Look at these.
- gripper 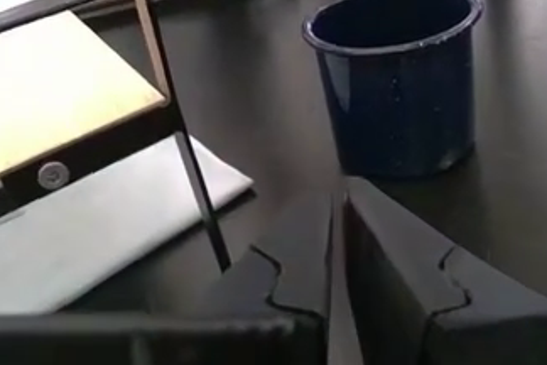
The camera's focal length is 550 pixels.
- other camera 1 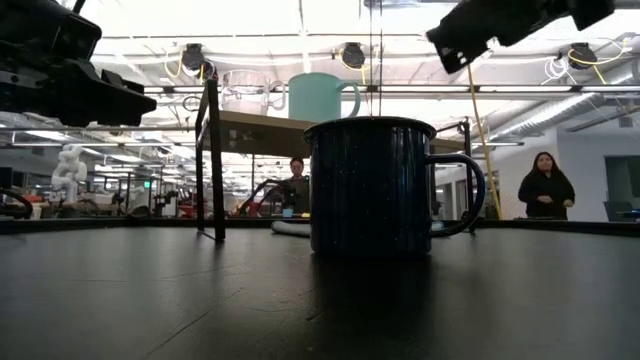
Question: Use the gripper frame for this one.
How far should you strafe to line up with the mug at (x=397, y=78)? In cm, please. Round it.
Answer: right: 5cm

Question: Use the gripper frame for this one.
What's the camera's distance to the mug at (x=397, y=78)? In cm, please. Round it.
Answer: 28cm

